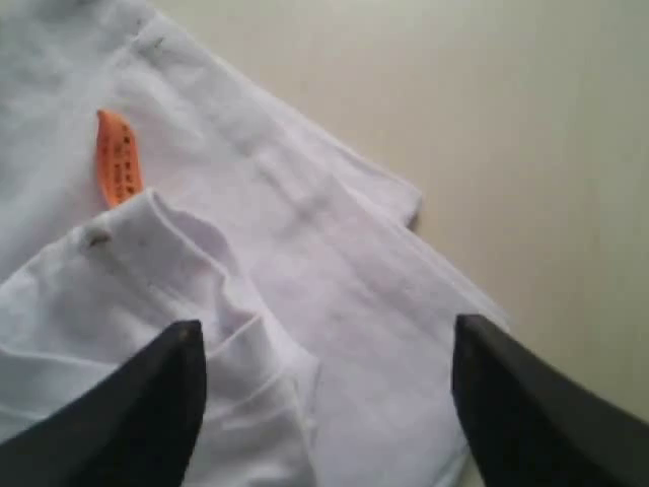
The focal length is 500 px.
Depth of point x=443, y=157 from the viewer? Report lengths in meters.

Maybe 0.201 meters.

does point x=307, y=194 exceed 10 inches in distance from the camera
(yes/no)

no

